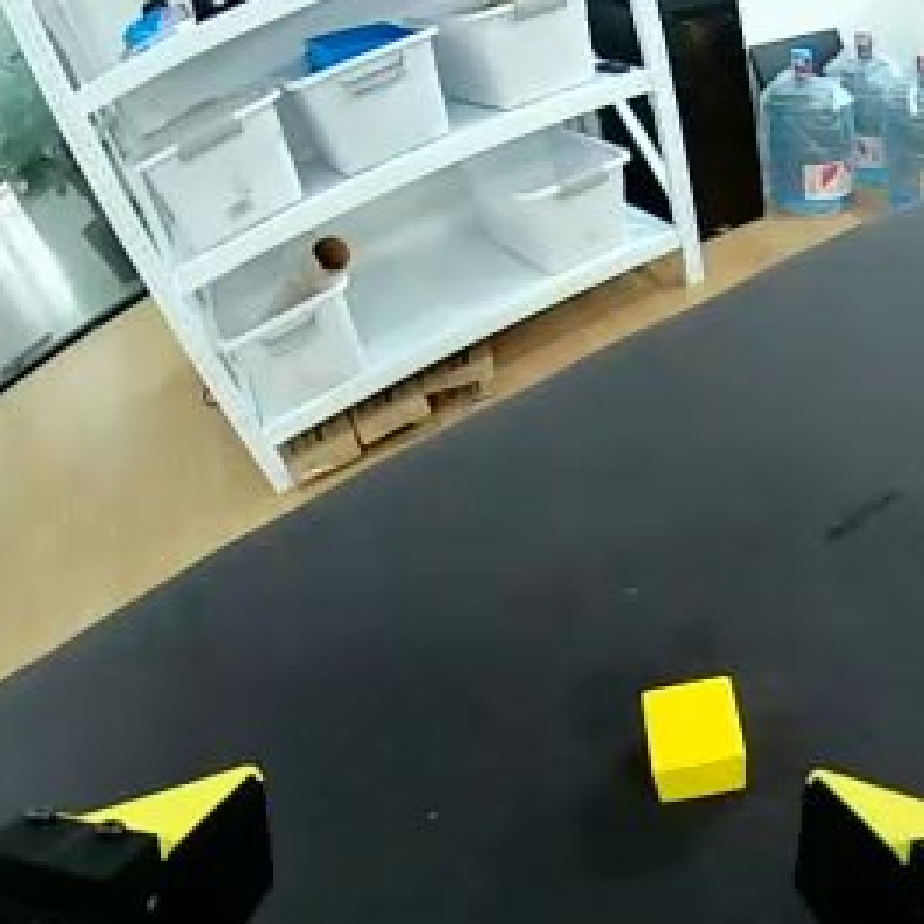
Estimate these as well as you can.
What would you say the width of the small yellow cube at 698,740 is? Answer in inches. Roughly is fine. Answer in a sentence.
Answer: The physical width of the small yellow cube at 698,740 comes out to 1 inch.
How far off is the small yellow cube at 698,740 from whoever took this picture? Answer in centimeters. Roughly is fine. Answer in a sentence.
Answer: From the viewpoint of this photo, the small yellow cube at 698,740 is 22 centimeters away.
